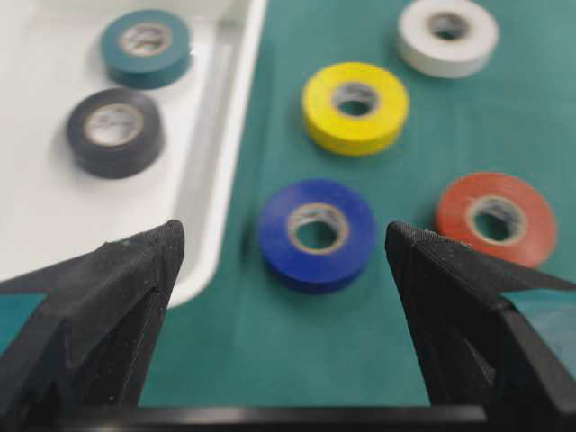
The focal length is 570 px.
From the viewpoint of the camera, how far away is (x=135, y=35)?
446 millimetres

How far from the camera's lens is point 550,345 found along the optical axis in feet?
0.288

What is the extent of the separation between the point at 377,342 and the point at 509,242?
0.343 ft

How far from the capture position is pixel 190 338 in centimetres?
34.1

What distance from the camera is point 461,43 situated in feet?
1.455

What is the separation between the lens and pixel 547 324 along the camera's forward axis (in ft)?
0.295

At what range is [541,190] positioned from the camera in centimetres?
39.7

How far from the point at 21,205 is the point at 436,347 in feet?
1.081

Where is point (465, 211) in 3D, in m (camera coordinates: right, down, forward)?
(0.119, -0.001, 0.367)

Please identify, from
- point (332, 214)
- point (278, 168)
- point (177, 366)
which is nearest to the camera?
point (177, 366)

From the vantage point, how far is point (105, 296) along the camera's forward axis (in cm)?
11.2

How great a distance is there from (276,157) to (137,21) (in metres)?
0.161

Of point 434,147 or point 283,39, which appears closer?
point 434,147

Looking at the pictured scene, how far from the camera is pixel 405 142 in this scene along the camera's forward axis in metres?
0.417

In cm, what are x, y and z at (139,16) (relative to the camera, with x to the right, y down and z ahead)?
(-11.0, -15.4, 45.0)

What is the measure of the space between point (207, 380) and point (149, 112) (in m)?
0.187

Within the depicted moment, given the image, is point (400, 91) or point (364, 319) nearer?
point (364, 319)

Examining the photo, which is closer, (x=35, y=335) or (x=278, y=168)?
(x=35, y=335)

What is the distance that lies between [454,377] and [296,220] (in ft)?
0.814

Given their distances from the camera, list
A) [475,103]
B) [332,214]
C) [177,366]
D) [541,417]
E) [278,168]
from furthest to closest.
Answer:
[475,103], [278,168], [332,214], [177,366], [541,417]

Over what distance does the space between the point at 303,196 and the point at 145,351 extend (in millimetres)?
243

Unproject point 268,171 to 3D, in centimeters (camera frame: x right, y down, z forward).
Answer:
(-0.8, -2.9, 40.3)

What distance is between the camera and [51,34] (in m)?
0.466
